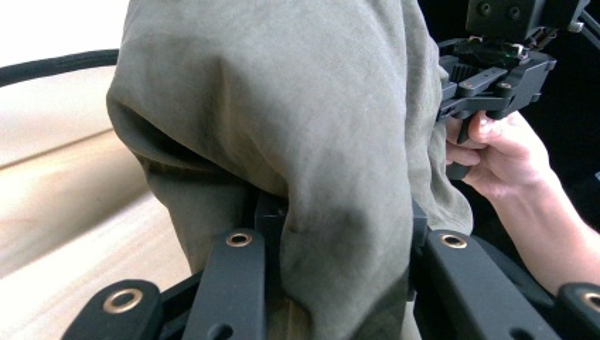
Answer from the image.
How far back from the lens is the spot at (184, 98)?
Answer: The camera is 7.7 centimetres from the spot at (184, 98).
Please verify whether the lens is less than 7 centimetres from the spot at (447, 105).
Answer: Nope
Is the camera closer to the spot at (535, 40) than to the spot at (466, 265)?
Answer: Nope
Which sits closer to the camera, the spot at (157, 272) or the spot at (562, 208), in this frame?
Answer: The spot at (157, 272) is the nearer one.
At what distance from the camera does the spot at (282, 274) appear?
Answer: 6.9 centimetres, roughly.
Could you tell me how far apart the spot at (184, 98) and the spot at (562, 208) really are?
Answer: Somewhere around 31.4 centimetres.
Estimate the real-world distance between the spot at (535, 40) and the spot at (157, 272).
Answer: I'd say 29.7 centimetres.
